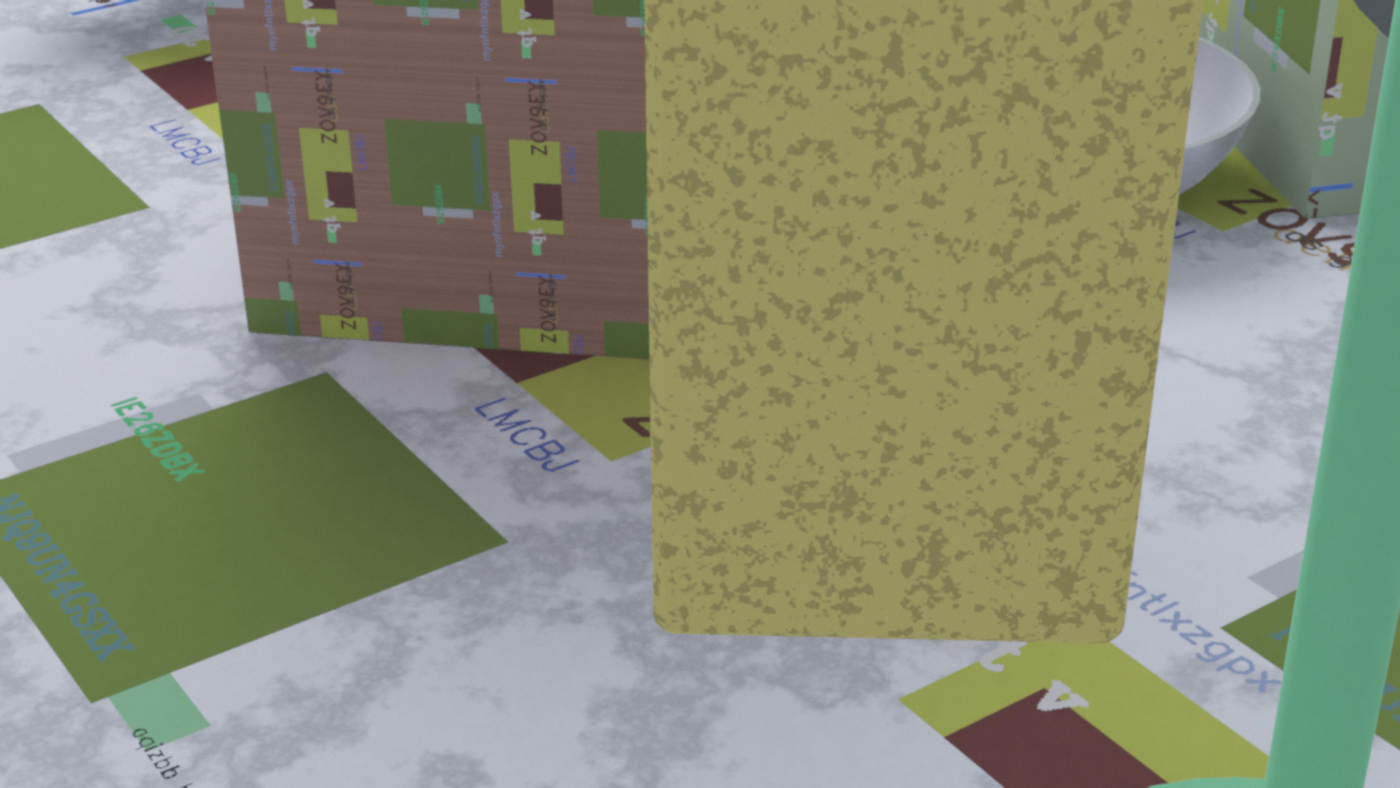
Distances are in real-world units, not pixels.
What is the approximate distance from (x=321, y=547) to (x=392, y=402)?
90 mm

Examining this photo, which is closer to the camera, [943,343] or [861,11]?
[861,11]

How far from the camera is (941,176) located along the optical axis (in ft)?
0.94

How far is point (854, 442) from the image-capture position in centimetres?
30.8

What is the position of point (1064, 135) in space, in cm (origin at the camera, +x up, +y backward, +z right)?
(3.3, -28.3, 4.7)

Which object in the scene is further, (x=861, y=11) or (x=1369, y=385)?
(x=1369, y=385)

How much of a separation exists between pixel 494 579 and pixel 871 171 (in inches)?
16.81

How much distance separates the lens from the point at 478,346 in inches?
32.21

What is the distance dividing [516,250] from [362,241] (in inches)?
2.27

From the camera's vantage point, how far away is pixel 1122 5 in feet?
0.90

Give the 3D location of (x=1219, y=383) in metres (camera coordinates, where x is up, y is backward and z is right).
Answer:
(0.004, -0.794, 0.188)

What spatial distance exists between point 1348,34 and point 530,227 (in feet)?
1.10

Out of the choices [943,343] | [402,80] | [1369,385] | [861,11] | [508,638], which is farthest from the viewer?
[402,80]

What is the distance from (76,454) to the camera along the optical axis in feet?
2.49

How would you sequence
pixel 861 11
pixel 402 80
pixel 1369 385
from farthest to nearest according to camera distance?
pixel 402 80 > pixel 1369 385 > pixel 861 11

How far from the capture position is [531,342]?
814mm

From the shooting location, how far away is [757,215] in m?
0.29

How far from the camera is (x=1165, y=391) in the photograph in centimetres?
78.9

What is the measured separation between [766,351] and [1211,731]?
0.37m

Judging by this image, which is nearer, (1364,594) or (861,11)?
(861,11)

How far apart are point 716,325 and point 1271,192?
26.59 inches

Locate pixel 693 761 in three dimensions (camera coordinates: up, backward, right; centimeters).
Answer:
(-10.4, -62.0, -0.2)

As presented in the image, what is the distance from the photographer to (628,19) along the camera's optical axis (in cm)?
74.1
